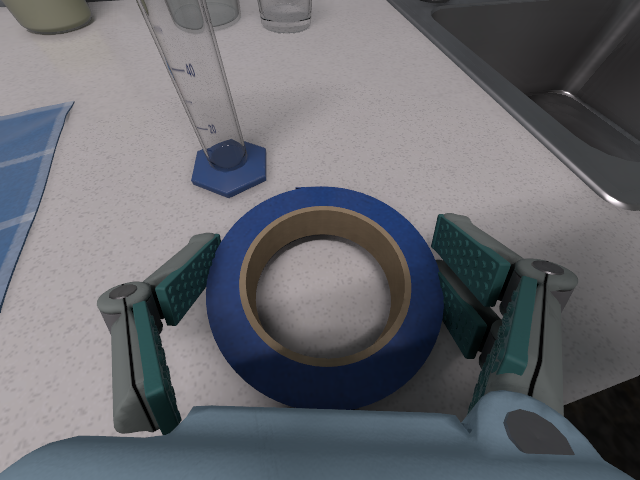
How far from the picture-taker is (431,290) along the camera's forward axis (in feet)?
0.391

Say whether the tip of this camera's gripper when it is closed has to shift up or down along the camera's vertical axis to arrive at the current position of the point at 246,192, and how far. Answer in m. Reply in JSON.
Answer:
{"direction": "up", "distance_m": 0.045}

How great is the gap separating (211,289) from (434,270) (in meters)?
0.107

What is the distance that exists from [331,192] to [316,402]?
105mm

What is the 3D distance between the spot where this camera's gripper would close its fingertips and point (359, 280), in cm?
4.4

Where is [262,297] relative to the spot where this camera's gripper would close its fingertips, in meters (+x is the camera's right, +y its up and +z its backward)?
(-0.038, -0.027, -0.025)

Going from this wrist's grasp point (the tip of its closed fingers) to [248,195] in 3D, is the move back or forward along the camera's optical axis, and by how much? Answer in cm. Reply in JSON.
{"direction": "forward", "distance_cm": 6.6}

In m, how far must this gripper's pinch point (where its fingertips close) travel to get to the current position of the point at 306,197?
0.038

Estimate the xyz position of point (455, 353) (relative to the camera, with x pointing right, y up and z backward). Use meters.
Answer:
(0.076, -0.063, -0.142)

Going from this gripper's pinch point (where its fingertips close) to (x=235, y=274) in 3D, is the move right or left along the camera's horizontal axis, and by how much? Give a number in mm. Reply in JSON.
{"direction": "left", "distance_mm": 43}

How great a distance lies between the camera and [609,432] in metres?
0.873

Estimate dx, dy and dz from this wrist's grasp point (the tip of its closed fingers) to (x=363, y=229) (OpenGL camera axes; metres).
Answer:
(0.022, 0.014, -0.016)

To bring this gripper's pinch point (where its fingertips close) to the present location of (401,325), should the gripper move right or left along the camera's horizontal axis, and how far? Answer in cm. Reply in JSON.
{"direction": "right", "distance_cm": 3.3}

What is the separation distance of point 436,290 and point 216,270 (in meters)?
0.105

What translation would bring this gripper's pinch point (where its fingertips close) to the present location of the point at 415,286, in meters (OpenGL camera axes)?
(0.043, -0.014, 0.010)

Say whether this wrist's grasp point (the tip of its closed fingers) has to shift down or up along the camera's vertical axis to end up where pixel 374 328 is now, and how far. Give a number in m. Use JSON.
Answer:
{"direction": "down", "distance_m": 0.044}

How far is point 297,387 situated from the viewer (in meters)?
0.097

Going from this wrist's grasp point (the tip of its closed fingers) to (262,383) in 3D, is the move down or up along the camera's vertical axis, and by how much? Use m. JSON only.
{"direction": "down", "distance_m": 0.047}

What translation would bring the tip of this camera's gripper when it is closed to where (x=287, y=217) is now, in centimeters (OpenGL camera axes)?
(-2.0, 2.0, -0.9)

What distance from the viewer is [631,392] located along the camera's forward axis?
3.074ft
